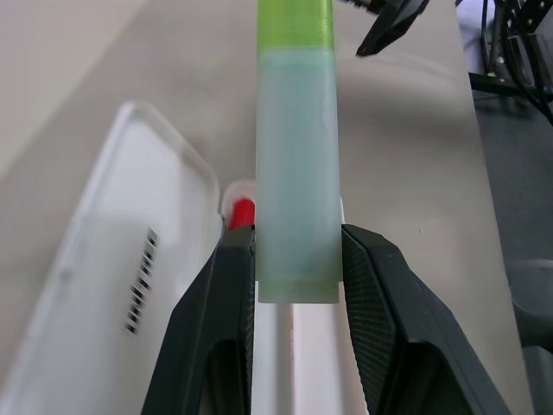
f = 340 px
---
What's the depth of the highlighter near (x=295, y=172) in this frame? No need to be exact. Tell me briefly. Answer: Somewhere near 9 centimetres.
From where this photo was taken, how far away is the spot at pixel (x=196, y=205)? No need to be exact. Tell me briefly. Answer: 23 centimetres, roughly.
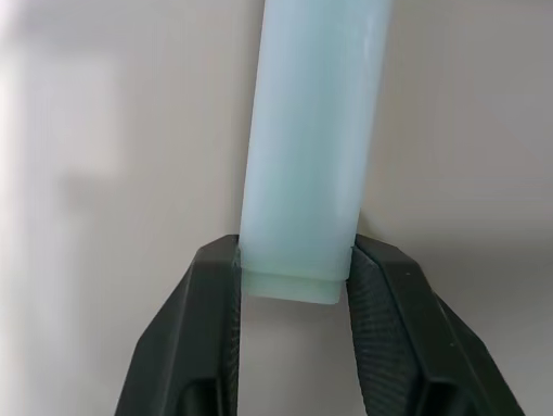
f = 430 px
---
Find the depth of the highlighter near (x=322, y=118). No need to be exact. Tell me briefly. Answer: Around 8 centimetres.
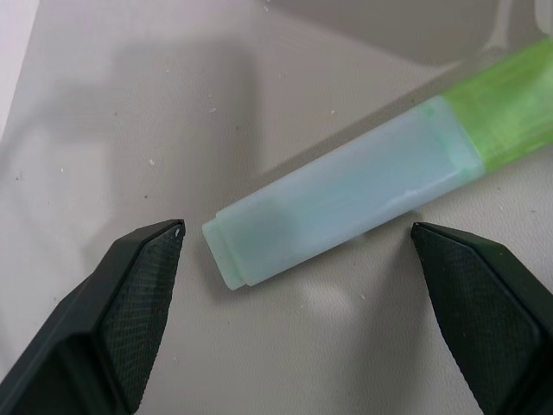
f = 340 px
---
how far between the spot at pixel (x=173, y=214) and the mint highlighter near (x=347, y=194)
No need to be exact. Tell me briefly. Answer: Around 6 centimetres, point to point.
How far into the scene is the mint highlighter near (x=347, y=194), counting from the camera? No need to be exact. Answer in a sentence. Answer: I'd estimate 9 centimetres.
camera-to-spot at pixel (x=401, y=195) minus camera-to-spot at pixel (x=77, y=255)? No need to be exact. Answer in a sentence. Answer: I'd say -4 centimetres.
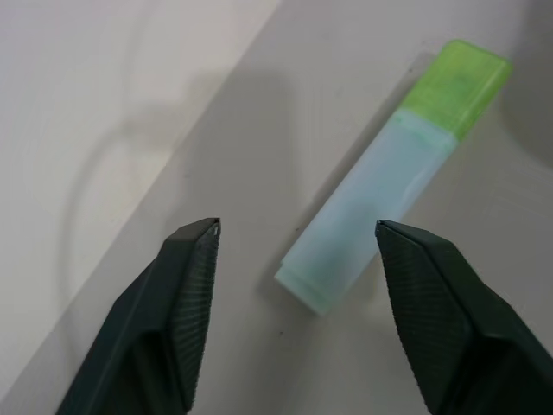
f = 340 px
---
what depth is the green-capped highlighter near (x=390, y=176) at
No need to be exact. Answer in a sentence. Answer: It's about 12 centimetres away.
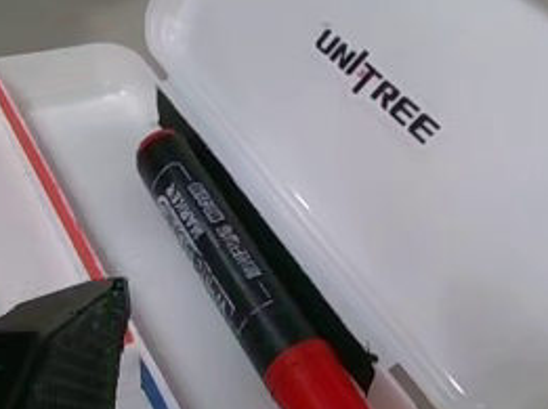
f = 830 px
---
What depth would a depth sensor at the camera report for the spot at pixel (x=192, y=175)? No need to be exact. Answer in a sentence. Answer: The spot at pixel (x=192, y=175) sits about 21 centimetres away.
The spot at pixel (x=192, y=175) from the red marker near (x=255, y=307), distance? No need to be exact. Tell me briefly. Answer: Looks like 4 centimetres.
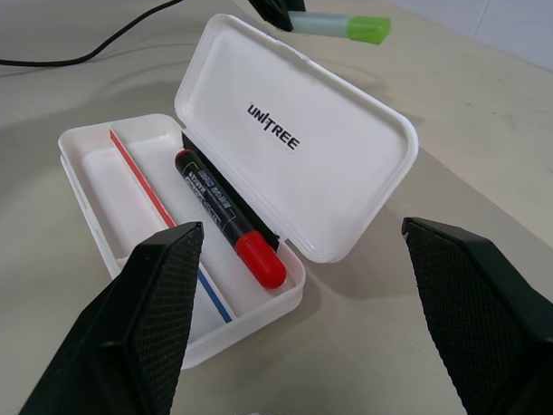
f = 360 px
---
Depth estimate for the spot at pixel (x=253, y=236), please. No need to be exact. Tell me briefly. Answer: Close to 18 centimetres.
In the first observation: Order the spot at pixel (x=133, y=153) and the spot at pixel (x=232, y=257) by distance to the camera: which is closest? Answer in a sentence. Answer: The spot at pixel (x=232, y=257) is closest.
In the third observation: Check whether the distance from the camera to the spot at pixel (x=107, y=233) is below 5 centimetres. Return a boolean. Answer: False
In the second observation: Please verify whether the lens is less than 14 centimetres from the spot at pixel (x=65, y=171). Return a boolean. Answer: True
